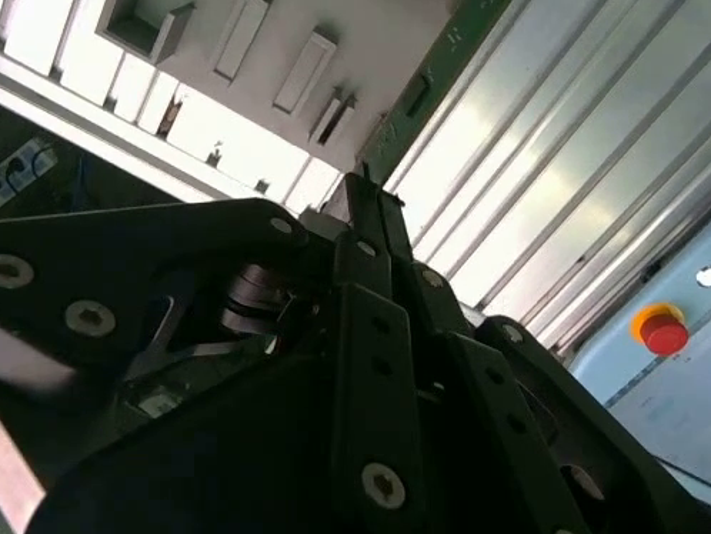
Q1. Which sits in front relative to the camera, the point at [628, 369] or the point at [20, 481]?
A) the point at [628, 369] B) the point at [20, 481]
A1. B

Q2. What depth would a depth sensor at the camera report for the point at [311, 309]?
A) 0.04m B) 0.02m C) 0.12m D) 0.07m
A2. C

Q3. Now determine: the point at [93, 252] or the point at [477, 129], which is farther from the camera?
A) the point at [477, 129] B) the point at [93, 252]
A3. A

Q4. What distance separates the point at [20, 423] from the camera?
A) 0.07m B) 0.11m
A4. A

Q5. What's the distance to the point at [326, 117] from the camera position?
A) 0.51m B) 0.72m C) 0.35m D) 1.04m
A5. C

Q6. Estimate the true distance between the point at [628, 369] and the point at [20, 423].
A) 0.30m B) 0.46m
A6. B

